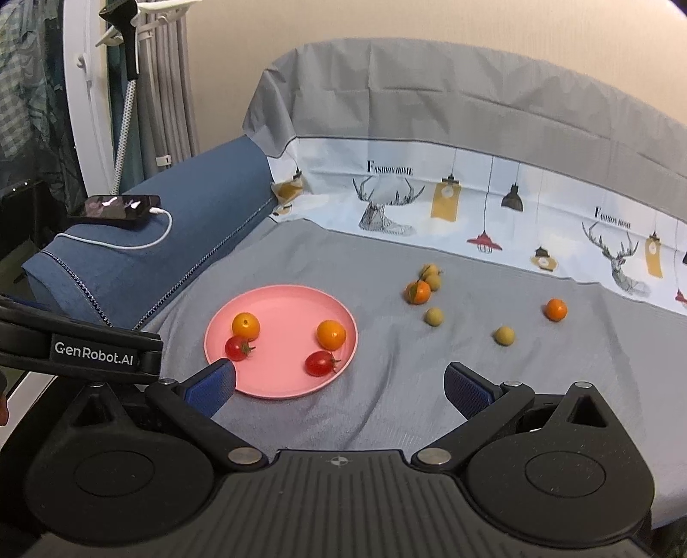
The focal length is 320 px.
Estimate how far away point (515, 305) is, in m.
0.49
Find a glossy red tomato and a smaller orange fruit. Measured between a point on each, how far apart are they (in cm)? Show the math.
Glossy red tomato: at (320, 363), depth ≈ 37.2 cm
Smaller orange fruit: at (247, 326), depth ≈ 40.1 cm
Difference in the image plane ≈ 10.5 cm
Depth difference = 40.1 - 37.2 = 2.9 cm
Distance = √(difference in the image plane² + depth difference²) = √(10.5² + 2.9²) = 10.9 cm
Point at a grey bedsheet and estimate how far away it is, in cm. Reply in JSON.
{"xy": [390, 394], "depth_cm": 35.8}
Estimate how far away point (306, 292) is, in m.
0.48
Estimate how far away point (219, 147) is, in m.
0.68
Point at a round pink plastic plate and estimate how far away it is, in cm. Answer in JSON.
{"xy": [290, 312], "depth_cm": 46.2}
